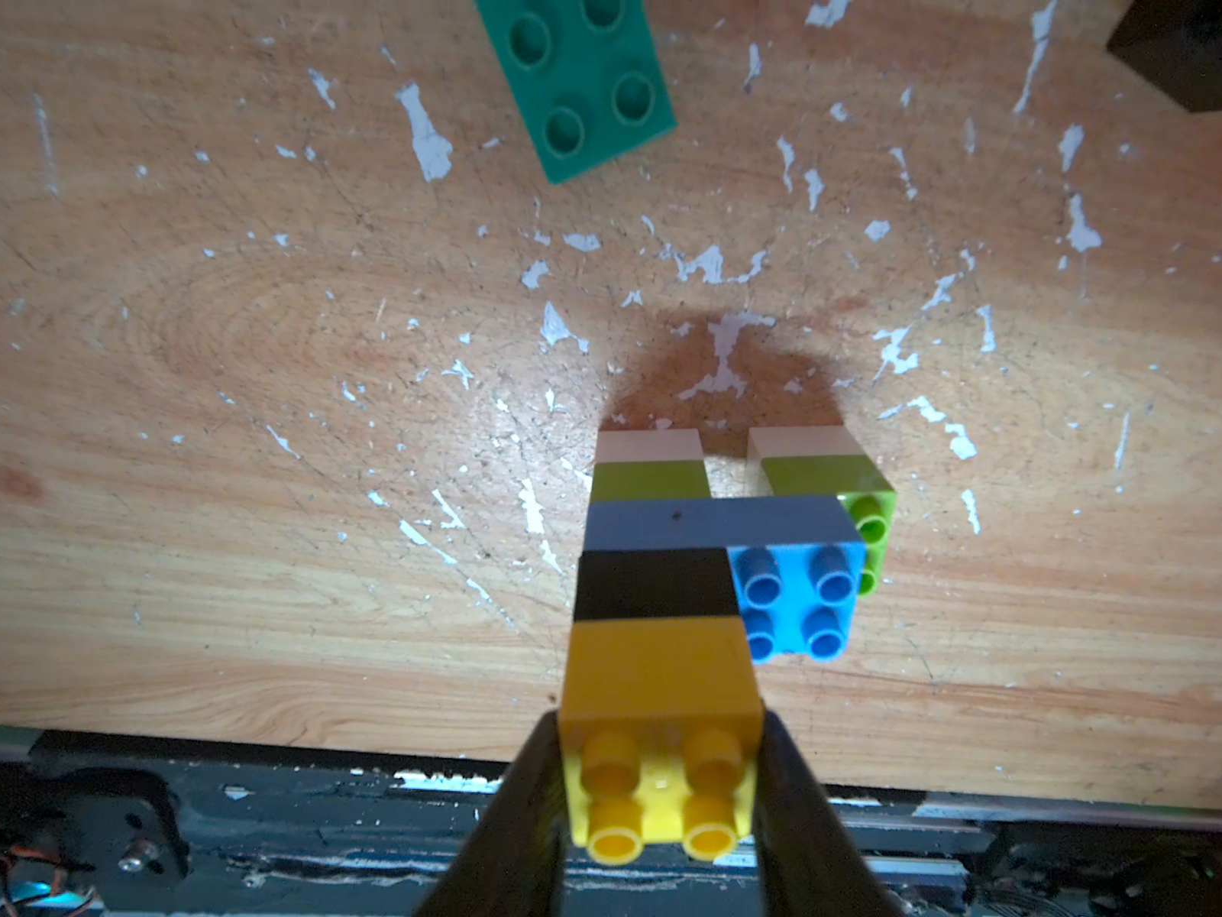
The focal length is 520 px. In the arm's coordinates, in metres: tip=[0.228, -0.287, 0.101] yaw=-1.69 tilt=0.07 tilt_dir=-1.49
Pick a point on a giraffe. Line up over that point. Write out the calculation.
Giraffe: pixel (703, 556)
Going straight down, the gripper lands at: (653, 736)
Error right in the picture: about 0.013 m
Error up in the picture: about 0.019 m
Picture right, in the arm's axes = (cos(yaw), sin(yaw)) = (cos(-1.69), sin(-1.69)) = (-0.119, -0.993)
Picture up, in the arm's axes = (-sin(yaw), cos(yaw)) = (0.993, -0.119)
Move = error right * picture right + error up * picture up = 0.013 * (-0.119, -0.993) + 0.019 * (0.993, -0.119) = (0.017, -0.015) m
New position = tip + move = (0.228, -0.287) + (0.017, -0.015) = (0.245, -0.302) m
Length of the move = sqrt(0.017^2 + (-0.015)^2) = 0.023 m
Lined up before the move (within 0.02 m)? 0.023 >= 0.02, so no
